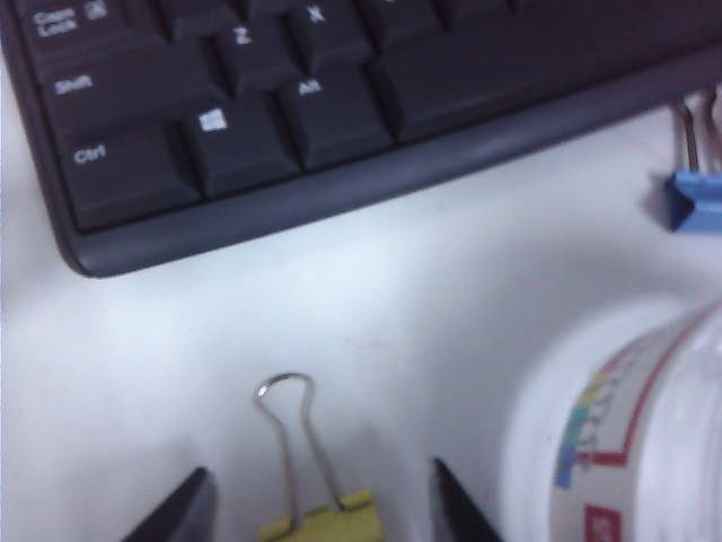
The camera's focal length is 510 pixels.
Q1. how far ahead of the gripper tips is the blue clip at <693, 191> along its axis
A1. 6.5 cm.

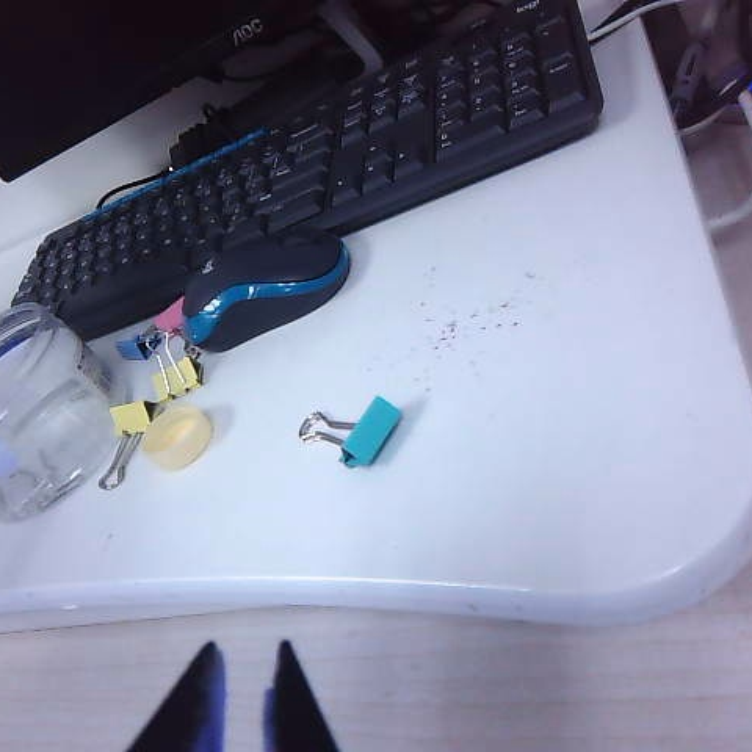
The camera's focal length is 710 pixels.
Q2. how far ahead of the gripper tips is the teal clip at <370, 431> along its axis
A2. 15.1 cm.

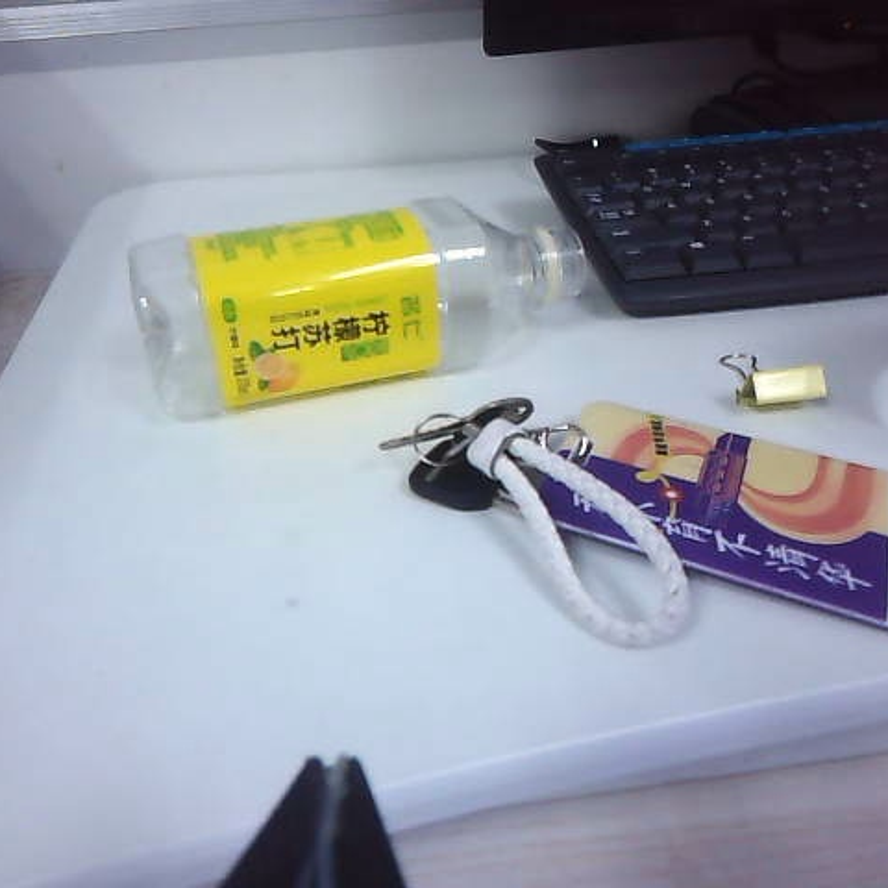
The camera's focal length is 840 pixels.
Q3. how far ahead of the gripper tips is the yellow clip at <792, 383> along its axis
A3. 21.2 cm.

